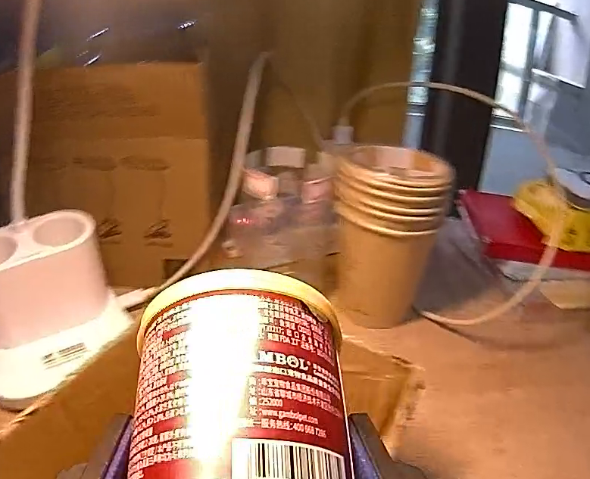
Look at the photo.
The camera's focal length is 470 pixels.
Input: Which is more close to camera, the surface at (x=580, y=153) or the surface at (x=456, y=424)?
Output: It's the surface at (x=456, y=424).
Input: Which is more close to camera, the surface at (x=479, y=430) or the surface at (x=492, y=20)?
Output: It's the surface at (x=479, y=430).
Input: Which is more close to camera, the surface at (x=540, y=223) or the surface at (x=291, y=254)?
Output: It's the surface at (x=291, y=254).
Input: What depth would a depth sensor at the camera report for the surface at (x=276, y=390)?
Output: About 9.2 cm from the camera.
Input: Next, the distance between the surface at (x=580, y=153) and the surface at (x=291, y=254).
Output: About 226.7 cm.
